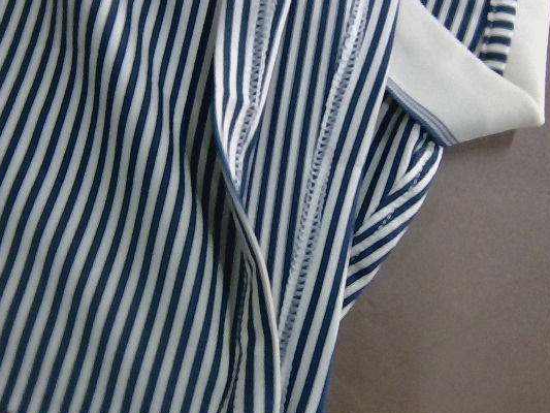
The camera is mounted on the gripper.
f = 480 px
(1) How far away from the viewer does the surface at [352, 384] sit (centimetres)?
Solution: I'd estimate 18.1 centimetres.
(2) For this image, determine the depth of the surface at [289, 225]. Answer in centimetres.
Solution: The surface at [289, 225] sits about 17.1 centimetres away.
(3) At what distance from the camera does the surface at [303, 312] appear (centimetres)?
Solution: I'd say 16.7 centimetres.
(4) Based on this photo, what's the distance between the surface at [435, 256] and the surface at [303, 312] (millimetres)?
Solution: Estimated: 61 millimetres.
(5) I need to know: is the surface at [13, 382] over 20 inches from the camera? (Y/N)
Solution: N.
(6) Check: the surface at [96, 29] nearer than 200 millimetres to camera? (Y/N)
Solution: Y.
